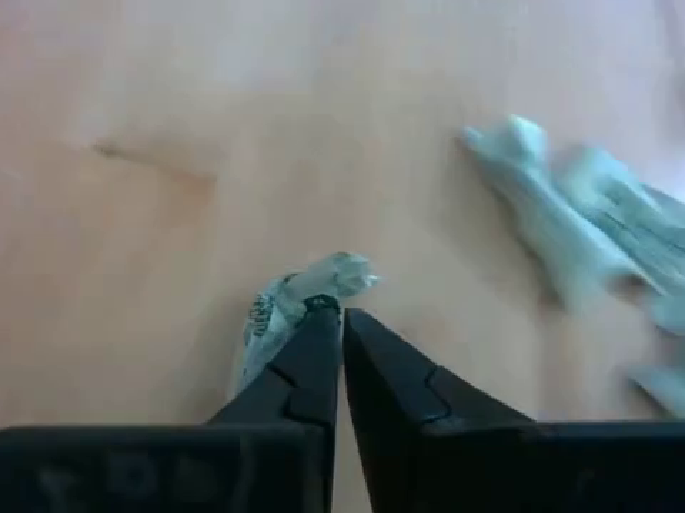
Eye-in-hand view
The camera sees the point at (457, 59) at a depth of 15 cm.
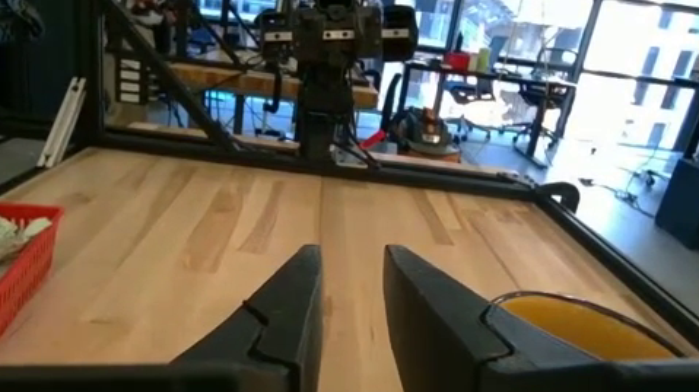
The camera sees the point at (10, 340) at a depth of 32 cm.
